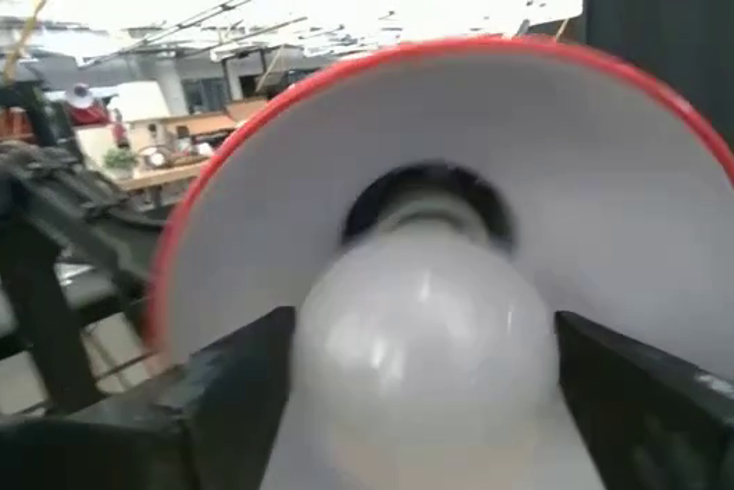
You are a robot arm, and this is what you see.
Q: Going 10mm along the direction the fingers point: short of the dark socket near 428,209 still?
A: yes
Q: which way to nudge the arm for the white-lined shade near 613,195, left or right
A: right
Q: How far across, left or right, is the dark socket near 428,209 from the jaws?
A: right 2mm
Q: Along the approach axis only, how far from the fingertips to the white-lined shade near 613,195?
A: approximately 17mm
Q: Which way, and how far, should the hand shift sideways to be centered on the pale white lightbulb near 419,347?
A: left 3mm
Q: Please tell me if, in the camera image, the end effector must shift up or down to be aimed at the dark socket near 428,209.
A: up
